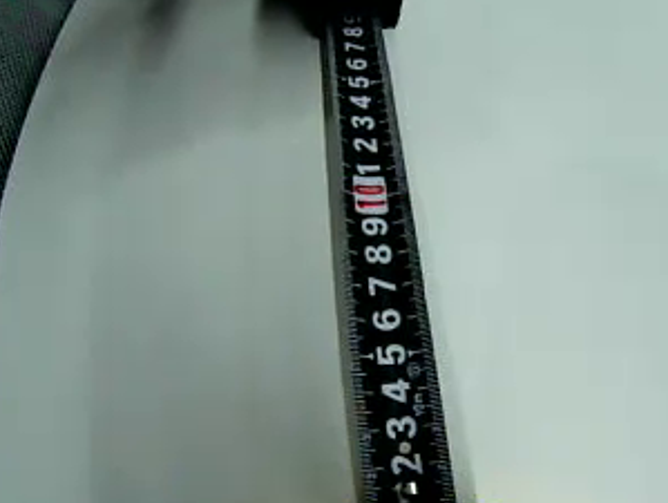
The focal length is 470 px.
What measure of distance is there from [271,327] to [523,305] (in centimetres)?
7.8

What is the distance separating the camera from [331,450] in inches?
5.08

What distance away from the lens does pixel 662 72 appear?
154 mm

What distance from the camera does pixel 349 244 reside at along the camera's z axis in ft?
0.434

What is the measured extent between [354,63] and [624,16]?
13.1 cm

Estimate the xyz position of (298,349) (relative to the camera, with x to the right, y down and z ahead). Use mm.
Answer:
(-11, 30, 142)

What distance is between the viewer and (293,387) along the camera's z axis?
0.138 m

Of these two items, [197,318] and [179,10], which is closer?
[197,318]

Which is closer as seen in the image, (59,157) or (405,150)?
(405,150)

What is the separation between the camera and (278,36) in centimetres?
19.6

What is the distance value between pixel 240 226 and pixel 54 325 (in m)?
0.088

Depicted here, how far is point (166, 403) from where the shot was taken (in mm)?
144

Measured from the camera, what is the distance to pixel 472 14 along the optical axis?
18.2 cm

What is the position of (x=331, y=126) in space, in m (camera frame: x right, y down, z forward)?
(-0.002, -0.042, 0.157)

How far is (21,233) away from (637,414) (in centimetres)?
25.5

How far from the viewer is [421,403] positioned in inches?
4.40

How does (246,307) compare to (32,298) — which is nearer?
(246,307)

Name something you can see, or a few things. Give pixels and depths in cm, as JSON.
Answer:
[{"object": "blade", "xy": [374, 220], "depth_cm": 13.4}]
